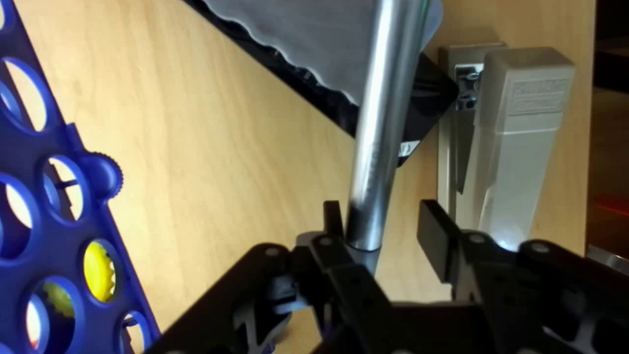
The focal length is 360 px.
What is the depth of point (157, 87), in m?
0.195
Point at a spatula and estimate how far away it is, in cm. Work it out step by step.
Location: (381, 143)
Edges: (357, 129), (402, 136)
Apparent size = √((402 - 357)² + (136 - 129)²) = 46 px
Actual size ≈ 1.8 cm
Depth = focal length · actual size / apparent size = 360 · 1.8 / 46 = 14.1 cm
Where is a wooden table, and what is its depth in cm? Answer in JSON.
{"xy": [220, 162], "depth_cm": 20.7}
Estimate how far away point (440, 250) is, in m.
0.143
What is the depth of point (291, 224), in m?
0.219
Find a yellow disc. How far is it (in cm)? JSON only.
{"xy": [99, 270], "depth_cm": 15.2}
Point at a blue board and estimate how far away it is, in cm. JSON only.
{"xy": [54, 203], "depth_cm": 13.4}
